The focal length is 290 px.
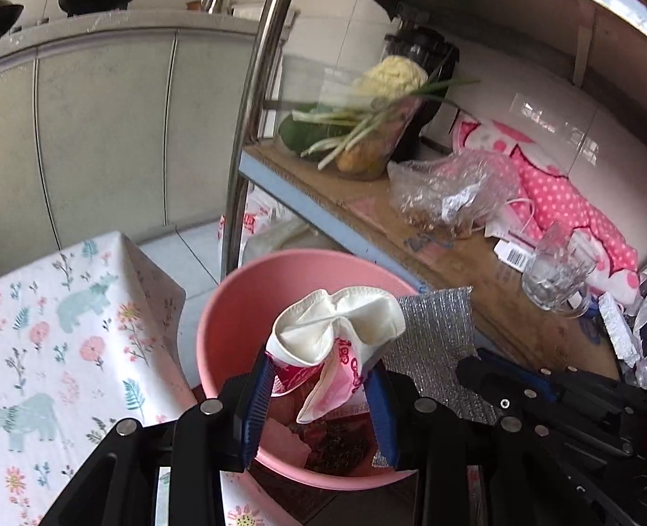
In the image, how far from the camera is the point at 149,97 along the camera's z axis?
60.8cm

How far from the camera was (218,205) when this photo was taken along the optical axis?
105.9 cm

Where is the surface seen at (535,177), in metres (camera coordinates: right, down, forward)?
(0.367, -0.154, 0.395)

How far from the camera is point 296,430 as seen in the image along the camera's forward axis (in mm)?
273

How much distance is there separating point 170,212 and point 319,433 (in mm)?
899

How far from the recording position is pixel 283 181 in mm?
391

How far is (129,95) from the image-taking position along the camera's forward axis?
55.9 cm

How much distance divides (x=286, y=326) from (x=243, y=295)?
6.20 inches

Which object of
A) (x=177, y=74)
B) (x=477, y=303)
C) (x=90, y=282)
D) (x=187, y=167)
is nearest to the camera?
(x=90, y=282)

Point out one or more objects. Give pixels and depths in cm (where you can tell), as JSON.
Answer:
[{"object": "floral cloth", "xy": [36, 326]}, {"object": "metal shelf post", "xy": [251, 113], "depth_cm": 41.3}, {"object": "pink bin", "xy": [245, 289], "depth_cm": 25.2}]

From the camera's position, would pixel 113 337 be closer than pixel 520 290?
Yes

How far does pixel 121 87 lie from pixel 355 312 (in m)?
0.839

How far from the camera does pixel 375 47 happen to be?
0.606 metres

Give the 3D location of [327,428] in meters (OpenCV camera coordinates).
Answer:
(0.006, 0.191, 0.302)

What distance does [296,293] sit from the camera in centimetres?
30.9

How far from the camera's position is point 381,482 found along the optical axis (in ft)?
0.457

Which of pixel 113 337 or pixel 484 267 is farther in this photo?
pixel 484 267

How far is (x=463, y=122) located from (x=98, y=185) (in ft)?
3.096
